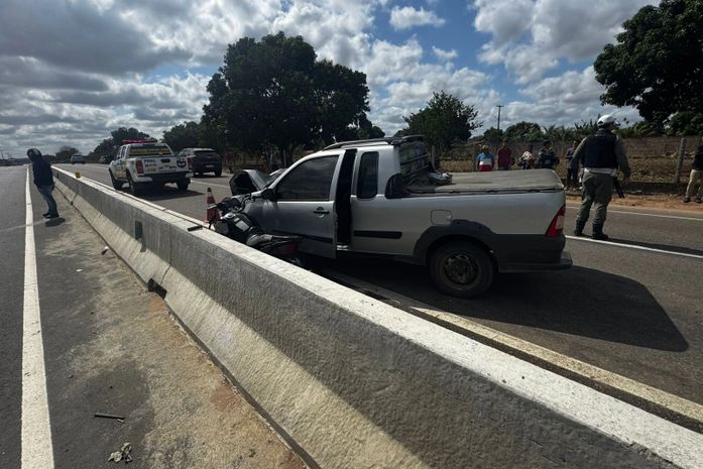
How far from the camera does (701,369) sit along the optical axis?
2.94 meters

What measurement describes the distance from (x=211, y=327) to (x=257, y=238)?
1.49 m

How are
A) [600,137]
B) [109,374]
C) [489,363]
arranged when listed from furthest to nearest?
[600,137]
[109,374]
[489,363]

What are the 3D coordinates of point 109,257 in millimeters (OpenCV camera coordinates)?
(-4008, 384, 6609)

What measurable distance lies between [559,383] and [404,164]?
12.4 ft

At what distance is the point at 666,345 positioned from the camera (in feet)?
10.8

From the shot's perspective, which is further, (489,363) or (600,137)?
(600,137)

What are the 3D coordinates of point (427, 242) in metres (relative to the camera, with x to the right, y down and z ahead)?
(0.82, 0.09, 4.35)

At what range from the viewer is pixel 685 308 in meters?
3.95

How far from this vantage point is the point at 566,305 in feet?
13.5

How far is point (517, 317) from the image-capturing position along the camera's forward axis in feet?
12.7

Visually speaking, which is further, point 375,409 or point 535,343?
point 535,343

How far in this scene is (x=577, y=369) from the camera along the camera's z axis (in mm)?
2967

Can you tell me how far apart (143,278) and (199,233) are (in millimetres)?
1761

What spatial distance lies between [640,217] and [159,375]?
9970mm

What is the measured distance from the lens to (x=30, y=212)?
12359 millimetres

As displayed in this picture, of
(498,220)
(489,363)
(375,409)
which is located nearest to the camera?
(489,363)

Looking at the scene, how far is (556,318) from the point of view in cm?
382

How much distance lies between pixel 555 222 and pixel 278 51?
2957 centimetres

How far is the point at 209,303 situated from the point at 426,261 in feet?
7.66

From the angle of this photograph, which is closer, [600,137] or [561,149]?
[600,137]

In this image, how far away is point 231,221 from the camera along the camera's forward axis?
5.17 m

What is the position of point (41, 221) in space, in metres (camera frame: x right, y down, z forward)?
(-8.22, -0.35, 10.60)
